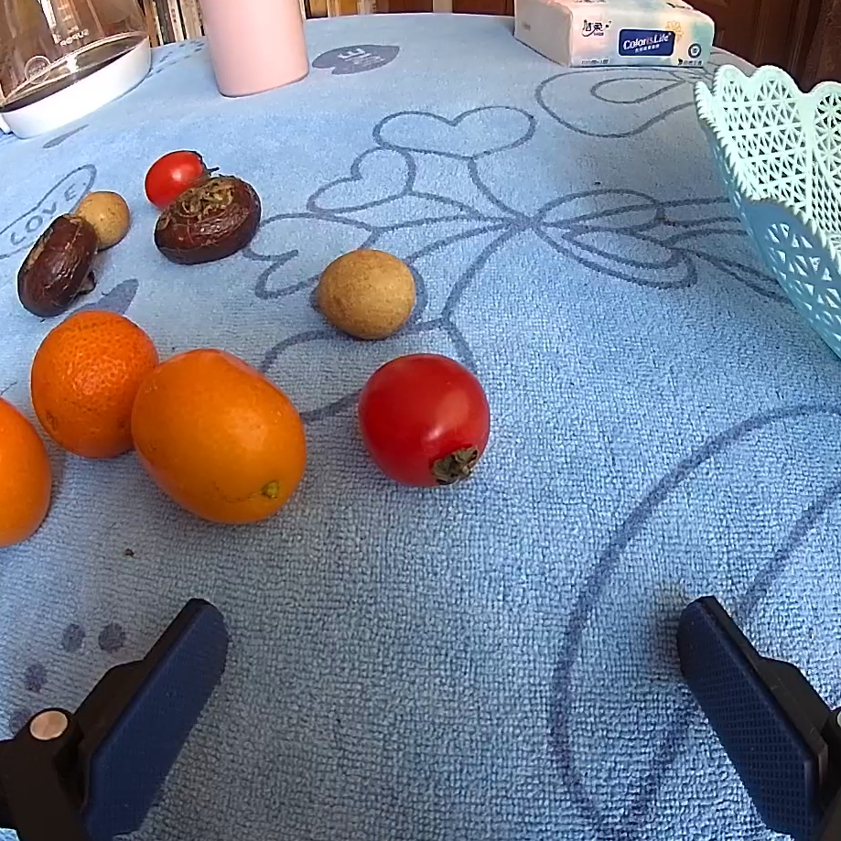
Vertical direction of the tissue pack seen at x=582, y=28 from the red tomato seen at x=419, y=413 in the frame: up
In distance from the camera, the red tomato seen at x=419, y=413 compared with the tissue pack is closer.
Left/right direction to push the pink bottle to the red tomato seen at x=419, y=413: right.
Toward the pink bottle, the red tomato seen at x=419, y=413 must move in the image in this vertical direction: up.
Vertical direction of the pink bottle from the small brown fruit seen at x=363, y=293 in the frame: up
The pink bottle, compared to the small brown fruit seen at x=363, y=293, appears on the left side in the image.
